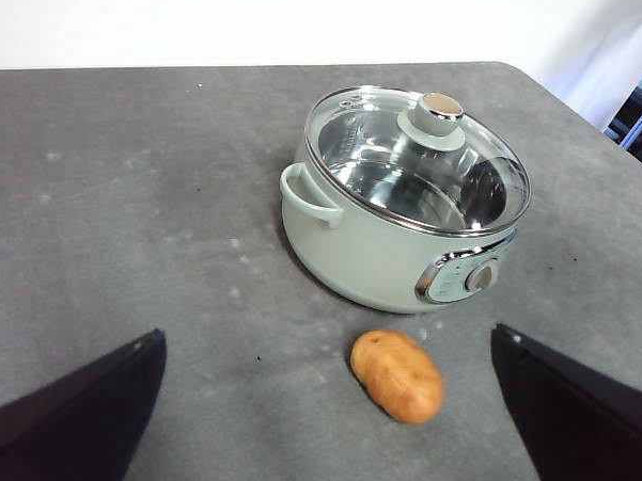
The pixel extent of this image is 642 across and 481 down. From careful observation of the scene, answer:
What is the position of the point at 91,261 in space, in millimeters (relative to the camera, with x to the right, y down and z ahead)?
(-224, 21, 479)

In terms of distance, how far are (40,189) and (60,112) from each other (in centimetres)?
14.9

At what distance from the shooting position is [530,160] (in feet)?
2.688

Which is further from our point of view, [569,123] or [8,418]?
[569,123]

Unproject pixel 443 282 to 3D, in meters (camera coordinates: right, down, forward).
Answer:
(0.115, 0.039, 0.452)

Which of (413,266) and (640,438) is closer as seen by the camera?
(640,438)

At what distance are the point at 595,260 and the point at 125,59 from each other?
0.735m

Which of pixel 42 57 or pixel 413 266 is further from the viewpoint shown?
pixel 42 57

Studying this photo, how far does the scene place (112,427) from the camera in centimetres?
10.4

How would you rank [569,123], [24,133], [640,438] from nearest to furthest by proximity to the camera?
[640,438] → [24,133] → [569,123]

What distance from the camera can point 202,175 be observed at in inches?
23.84

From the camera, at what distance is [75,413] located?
9.1 cm

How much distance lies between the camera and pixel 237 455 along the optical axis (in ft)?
1.257

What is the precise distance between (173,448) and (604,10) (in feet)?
4.429

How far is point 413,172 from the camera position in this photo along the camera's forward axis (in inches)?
22.81

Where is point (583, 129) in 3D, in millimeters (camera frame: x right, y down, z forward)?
(520, -220, 958)

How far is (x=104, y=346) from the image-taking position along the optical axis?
421 millimetres

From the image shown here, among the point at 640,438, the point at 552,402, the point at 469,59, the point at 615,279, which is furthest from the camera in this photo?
the point at 469,59

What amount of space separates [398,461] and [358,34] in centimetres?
75.0

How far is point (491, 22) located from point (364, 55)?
0.310m

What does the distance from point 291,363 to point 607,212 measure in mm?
589

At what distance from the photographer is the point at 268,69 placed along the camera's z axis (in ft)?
2.733

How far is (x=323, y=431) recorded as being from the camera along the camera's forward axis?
1.353ft
